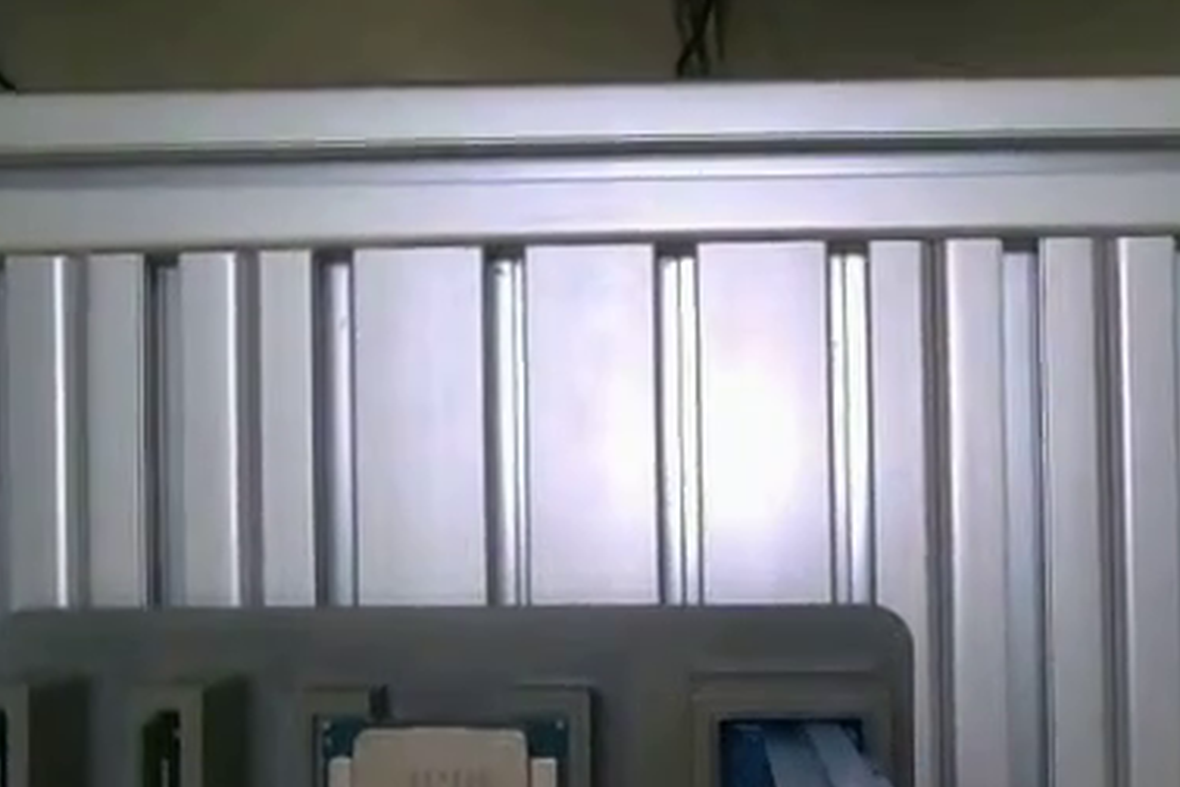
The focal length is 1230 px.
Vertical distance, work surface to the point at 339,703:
0.6 inches
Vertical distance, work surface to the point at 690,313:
0.0 inches
